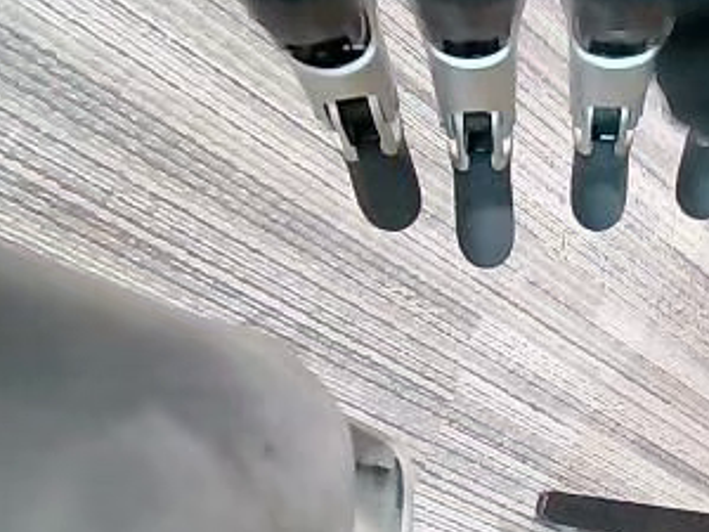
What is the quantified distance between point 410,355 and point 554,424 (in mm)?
124

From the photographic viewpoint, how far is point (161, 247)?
0.408 metres

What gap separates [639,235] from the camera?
21.43 inches

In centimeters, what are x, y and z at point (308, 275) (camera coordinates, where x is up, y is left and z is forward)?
(-0.6, 2.5, 43.6)

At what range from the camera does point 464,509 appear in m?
0.447

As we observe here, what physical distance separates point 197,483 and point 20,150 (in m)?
0.324

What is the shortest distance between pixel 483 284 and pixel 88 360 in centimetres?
39.3

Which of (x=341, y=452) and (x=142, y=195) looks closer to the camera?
(x=341, y=452)

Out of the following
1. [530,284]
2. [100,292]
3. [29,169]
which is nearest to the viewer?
[100,292]

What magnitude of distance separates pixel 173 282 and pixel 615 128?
0.999 feet

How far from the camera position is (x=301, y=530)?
121 mm

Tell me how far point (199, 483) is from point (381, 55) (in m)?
0.077

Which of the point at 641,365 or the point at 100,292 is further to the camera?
the point at 641,365

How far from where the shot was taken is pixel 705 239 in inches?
22.63

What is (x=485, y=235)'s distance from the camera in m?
0.151

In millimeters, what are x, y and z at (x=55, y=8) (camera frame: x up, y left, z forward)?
(122, 140, 408)

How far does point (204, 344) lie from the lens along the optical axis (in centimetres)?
12.7

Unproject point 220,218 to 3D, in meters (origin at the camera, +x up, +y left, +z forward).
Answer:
(0.024, 0.070, 0.422)

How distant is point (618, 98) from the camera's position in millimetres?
132

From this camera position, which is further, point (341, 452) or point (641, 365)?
point (641, 365)

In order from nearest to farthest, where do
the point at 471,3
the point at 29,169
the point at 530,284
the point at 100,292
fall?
1. the point at 471,3
2. the point at 100,292
3. the point at 29,169
4. the point at 530,284

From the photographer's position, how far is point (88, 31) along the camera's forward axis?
1.352 ft

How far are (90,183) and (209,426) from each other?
31.2 centimetres
